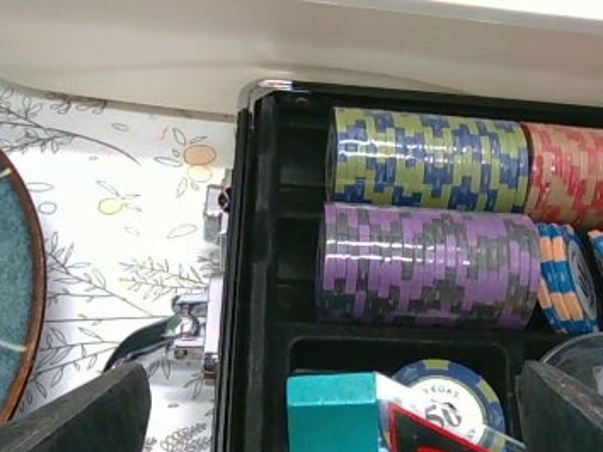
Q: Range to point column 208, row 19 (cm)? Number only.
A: 23.4
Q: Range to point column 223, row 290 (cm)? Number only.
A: 19.5
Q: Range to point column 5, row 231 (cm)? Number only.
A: 21.7
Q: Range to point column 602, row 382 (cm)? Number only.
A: 19.7
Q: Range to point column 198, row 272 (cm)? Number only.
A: 24.3
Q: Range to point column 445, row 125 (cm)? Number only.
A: 23.2
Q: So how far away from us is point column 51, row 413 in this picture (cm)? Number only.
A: 11.0
